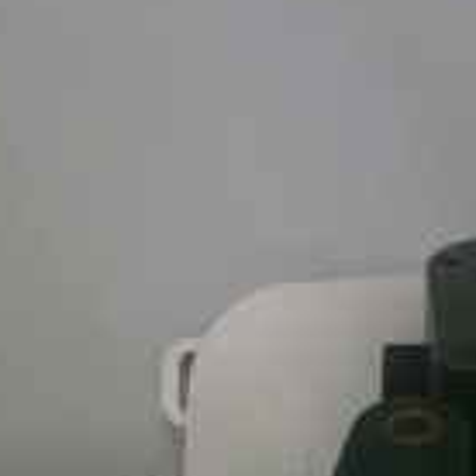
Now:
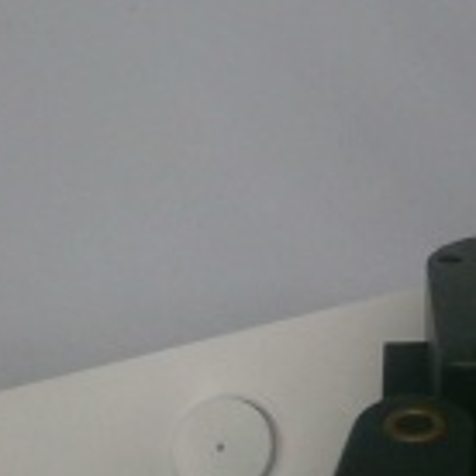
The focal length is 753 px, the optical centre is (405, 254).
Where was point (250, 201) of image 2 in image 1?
out of view
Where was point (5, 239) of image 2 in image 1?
[450, 127]
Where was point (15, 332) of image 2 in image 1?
[461, 216]
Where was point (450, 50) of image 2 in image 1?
out of view
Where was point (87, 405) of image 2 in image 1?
out of view
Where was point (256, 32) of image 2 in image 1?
out of view
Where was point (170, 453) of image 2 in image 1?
out of view
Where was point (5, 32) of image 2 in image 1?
out of view
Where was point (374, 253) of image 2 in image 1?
out of view
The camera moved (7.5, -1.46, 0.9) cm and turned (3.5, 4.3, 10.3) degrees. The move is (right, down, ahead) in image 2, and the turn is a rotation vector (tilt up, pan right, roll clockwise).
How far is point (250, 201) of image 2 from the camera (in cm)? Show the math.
In image 1: out of view, so can't triangulate
Depth: about 15.5 cm
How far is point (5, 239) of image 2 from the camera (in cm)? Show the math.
In image 1: (450, 127)
Lens distortion: small
Corrected for the turn = (450, 127) rotated by (-3.5, -4.3, -10.3) degrees = (374, 173)
Parallax in x = 374 - 5 = 369 px
Pixels from centre = 374 - 405 = -31 px
Depth = (focal length * move right - pixels from centre * move ahead) / parallax = (753 * 7.5 - (-31) * 0.9) / 369 = (5647.5 - (-27.9)) / 369 = 5675.4 / 369 = 15.4 cm
